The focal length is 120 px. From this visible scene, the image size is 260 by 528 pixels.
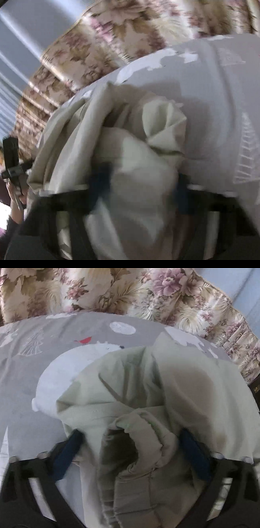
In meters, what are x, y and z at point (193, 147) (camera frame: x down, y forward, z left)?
(0.018, 0.114, -0.065)

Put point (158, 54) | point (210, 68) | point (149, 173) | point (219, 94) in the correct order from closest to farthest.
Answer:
point (149, 173)
point (219, 94)
point (210, 68)
point (158, 54)

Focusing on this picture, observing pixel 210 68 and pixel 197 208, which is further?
pixel 210 68

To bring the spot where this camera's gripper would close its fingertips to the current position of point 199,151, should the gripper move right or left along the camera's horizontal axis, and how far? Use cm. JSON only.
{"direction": "right", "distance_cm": 6.1}

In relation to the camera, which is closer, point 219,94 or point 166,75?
point 219,94

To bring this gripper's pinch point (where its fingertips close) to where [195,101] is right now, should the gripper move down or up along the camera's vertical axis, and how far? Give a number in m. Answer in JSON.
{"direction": "up", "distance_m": 0.076}

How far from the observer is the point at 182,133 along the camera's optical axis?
0.106 metres

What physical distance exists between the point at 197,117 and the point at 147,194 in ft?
0.334

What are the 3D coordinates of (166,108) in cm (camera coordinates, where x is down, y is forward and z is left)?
(-2.2, 11.4, -3.5)

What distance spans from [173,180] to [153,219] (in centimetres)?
3.5

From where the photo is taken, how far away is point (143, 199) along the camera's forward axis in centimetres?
8.1

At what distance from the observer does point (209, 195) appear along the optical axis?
0.061 meters

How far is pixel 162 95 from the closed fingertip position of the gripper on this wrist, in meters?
0.114

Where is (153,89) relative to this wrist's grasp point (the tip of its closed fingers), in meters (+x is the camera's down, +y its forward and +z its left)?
(-0.109, 0.075, -0.032)

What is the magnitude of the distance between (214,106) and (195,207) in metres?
0.115

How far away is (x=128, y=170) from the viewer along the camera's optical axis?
0.318 ft

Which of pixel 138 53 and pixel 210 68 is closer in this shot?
pixel 210 68

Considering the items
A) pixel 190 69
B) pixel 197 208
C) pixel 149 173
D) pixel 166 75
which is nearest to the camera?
pixel 197 208

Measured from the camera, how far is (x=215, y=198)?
5.7 centimetres

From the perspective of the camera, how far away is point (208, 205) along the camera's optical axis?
0.057 m

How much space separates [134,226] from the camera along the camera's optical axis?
70 mm

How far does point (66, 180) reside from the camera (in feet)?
0.294

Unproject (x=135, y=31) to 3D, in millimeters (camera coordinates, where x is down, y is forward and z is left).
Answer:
(-325, 309, -13)

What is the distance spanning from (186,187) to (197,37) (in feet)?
1.238

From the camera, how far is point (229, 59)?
0.136m

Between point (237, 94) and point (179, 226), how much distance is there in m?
0.161
